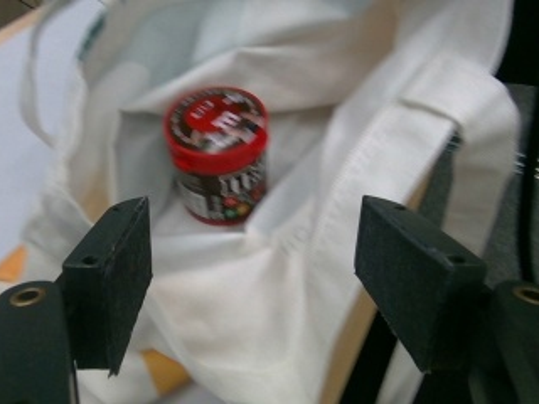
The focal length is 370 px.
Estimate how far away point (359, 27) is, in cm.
25.3
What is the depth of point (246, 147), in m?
0.208
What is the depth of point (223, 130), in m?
0.214
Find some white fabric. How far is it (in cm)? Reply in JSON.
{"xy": [243, 297], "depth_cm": 19.3}
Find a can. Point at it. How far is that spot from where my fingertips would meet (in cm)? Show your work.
Where the fingertips would meet: at (248, 226), depth ~ 11.4 cm
Can: at (216, 118), depth ~ 22.0 cm
Ahead = object depth - fingertip depth = 22.0 - 11.4 = 10.6 cm
Right of the fingertips ~ -1.0 cm
Down from the fingertips ~ -5.8 cm
Total distance = sqrt(ahead**2 + right**2 + down**2) = sqrt(10.6**2 + (-1.0)**2 + (-5.8)**2) = 12.1 cm
